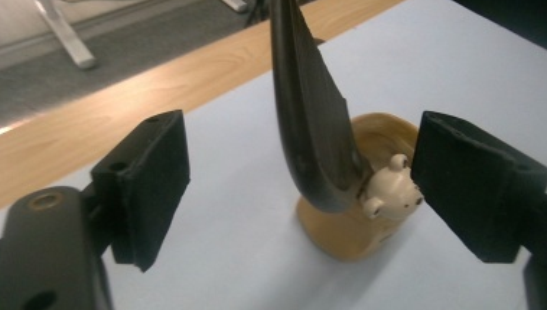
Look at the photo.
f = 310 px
Question: Who is nearer to the camera, the point at column 81, row 136 or the point at column 162, row 5? Answer in a sentence.
Answer: Checking the point at column 81, row 136 against the point at column 162, row 5, the one with less depth is the point at column 81, row 136.

Question: distance the point at column 396, row 36 and the point at column 87, row 56
Reply in plain English.
Answer: Straight-line distance, the point at column 396, row 36 to the point at column 87, row 56: 124.5 centimeters.

Question: which one is more distant the point at column 396, row 36 or the point at column 416, row 257
Answer in a sentence.
Answer: Ranking the point at column 396, row 36 and the point at column 416, row 257 by depth, the farther comes out as the point at column 396, row 36.

Question: Is distance camera to the point at column 25, row 167 smaller than 10 centimeters?
Answer: No.

Question: Which has more distance from the camera: the point at column 87, row 56 or the point at column 13, row 165? Answer in a sentence.
Answer: Ranking the point at column 13, row 165 and the point at column 87, row 56 by depth, the farther comes out as the point at column 87, row 56.

